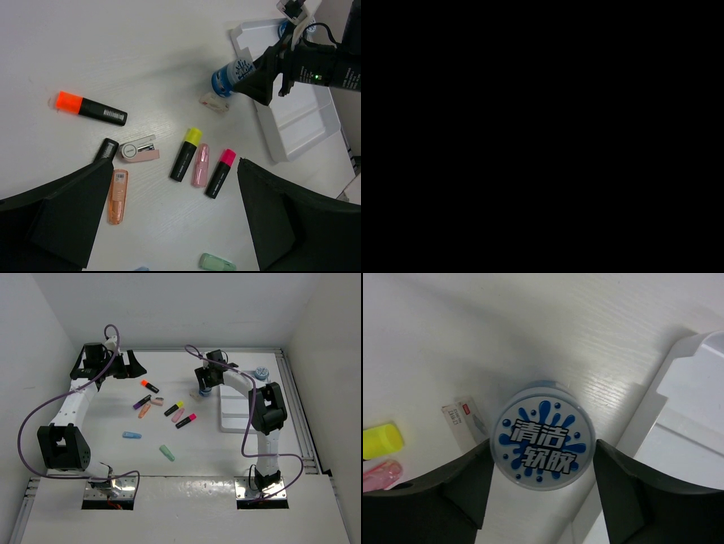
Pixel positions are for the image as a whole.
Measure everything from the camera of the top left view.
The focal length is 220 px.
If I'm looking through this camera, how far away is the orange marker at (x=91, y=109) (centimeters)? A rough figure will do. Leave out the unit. 34
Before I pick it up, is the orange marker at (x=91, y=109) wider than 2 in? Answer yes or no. no
